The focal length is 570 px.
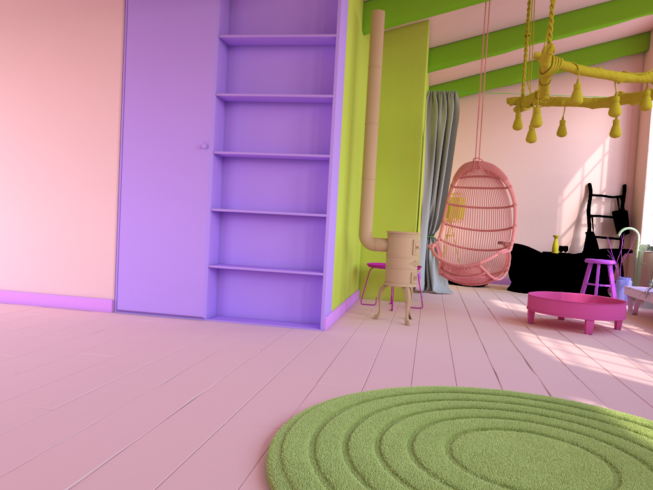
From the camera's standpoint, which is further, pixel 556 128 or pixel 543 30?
pixel 556 128

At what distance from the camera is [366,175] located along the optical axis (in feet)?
17.0

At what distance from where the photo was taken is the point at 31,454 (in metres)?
1.99

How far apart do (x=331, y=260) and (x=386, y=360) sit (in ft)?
4.19

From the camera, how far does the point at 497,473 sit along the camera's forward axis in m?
1.92

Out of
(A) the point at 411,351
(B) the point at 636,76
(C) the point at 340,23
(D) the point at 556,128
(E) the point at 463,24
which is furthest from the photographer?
(D) the point at 556,128

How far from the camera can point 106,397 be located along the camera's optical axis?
2.63 meters

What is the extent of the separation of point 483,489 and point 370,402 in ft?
2.89

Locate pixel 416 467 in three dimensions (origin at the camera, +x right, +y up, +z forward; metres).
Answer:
(0.31, -0.73, 1.93)

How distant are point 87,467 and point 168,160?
321 centimetres

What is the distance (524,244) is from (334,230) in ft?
18.7

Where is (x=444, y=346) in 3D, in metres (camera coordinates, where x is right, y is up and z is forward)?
(0.87, -0.71, 4.20)

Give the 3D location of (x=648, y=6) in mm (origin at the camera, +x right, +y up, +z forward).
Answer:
(3968, 3020, 6960)

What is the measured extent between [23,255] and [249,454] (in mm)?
3846

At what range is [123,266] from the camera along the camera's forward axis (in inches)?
190

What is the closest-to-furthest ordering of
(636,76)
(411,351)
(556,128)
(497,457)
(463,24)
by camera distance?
(497,457) → (411,351) → (636,76) → (463,24) → (556,128)

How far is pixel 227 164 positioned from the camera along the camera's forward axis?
192 inches

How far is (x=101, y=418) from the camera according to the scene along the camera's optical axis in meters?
2.38

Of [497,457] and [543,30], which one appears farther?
[543,30]

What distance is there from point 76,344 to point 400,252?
2749 millimetres

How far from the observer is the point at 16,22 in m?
4.93

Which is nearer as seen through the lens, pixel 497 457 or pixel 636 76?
pixel 497 457

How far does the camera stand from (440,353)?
395 cm
